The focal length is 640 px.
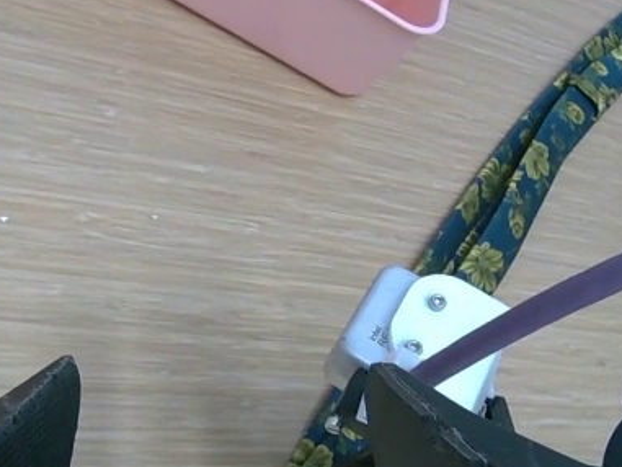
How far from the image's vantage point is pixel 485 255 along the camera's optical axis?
46.6 centimetres

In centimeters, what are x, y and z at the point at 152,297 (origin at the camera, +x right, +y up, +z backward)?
(-8.6, -3.5, -34.2)

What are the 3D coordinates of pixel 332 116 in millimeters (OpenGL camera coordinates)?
(14, 82, -471)

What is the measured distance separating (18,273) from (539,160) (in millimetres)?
410

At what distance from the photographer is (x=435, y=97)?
0.538 meters

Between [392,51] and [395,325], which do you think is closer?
[395,325]

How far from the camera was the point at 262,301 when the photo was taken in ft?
1.230

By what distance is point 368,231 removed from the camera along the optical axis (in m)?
0.439

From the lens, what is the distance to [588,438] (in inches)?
17.99

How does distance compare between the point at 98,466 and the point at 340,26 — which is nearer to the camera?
the point at 98,466

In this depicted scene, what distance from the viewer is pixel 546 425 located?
0.442 meters

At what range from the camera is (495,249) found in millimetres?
473

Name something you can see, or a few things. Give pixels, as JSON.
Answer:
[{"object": "tie", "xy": [518, 182]}]

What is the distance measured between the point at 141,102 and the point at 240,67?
84 millimetres

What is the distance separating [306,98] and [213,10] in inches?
3.40

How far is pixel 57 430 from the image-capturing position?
12.3 centimetres

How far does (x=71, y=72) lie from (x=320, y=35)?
16.2 centimetres

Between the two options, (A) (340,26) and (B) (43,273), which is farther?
(A) (340,26)
